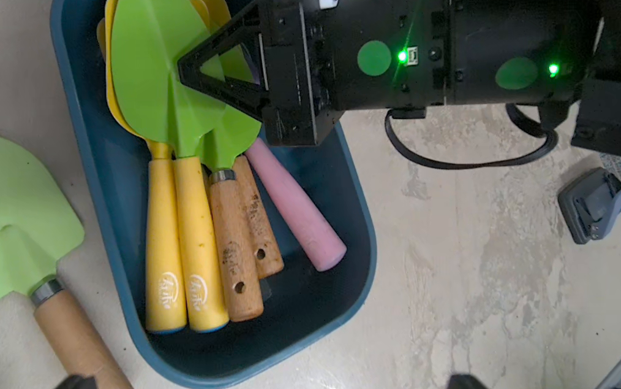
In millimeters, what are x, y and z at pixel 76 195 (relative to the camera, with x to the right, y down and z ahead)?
(-152, 0, 254)

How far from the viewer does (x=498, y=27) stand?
0.552 ft

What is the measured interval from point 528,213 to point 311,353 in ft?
0.974

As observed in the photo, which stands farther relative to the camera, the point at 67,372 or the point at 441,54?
the point at 67,372

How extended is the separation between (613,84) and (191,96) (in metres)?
0.203

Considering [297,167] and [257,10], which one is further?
[297,167]

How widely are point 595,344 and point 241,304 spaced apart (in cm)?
42.9

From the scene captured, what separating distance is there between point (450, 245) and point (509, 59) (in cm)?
26.1

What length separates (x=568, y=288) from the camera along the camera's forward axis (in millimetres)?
482

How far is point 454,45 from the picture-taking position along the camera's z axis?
176mm

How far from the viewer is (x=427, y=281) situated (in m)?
0.386

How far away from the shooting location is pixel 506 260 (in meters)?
0.443

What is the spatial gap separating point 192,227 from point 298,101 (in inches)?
4.06

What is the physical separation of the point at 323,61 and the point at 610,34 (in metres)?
0.109

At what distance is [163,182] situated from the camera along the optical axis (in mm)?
247

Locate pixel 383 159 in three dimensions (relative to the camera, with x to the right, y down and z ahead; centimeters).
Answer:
(6.5, -3.1, 38.7)

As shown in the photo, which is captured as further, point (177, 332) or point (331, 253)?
point (331, 253)

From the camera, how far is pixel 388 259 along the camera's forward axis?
37.0cm

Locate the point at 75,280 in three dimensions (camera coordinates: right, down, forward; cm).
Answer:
(-14.7, 5.0, 24.7)

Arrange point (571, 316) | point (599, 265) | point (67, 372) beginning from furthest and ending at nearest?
point (599, 265), point (571, 316), point (67, 372)

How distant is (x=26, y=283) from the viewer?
228 millimetres

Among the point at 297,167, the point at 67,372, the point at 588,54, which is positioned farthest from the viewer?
the point at 297,167

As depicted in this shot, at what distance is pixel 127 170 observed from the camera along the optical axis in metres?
0.272
